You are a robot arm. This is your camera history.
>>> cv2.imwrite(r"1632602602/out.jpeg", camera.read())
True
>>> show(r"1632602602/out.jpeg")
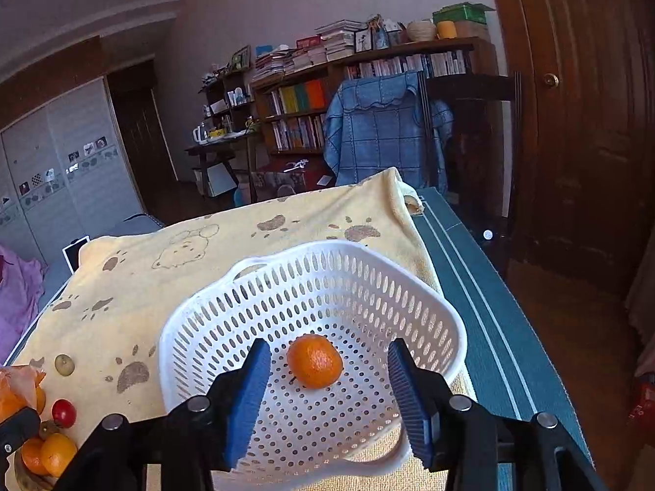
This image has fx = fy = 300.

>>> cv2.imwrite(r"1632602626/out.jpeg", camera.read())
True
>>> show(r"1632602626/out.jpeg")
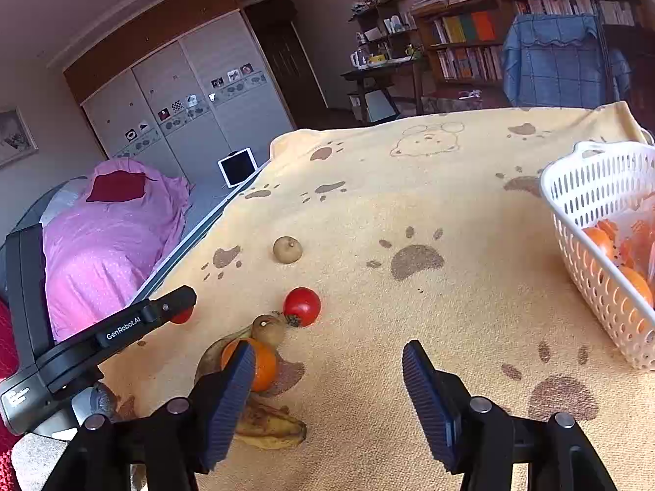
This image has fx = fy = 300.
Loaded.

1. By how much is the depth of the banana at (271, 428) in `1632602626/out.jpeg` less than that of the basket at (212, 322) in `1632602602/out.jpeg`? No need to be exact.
7 centimetres
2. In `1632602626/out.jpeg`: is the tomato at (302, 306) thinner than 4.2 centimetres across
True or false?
true
